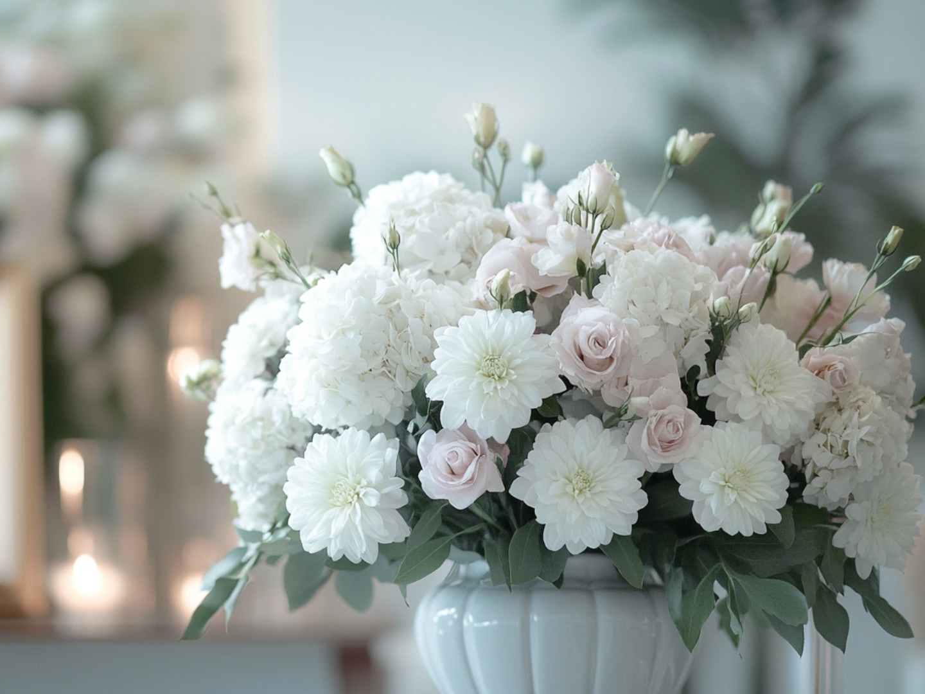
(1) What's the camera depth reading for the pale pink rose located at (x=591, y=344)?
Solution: 3 ft
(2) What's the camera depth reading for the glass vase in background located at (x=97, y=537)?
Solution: 5 ft
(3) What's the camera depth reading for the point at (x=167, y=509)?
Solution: 5 ft
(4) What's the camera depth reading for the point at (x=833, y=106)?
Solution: 5 ft
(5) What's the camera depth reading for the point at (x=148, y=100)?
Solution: 5 ft
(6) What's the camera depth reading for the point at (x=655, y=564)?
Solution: 3 ft
